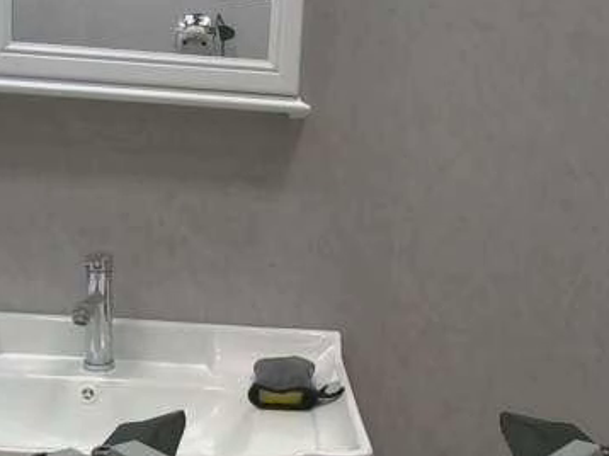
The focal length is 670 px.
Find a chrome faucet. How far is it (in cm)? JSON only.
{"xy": [91, 313], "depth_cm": 98.8}
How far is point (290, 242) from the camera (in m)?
1.167
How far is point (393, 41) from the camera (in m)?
1.124
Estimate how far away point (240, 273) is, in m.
1.170
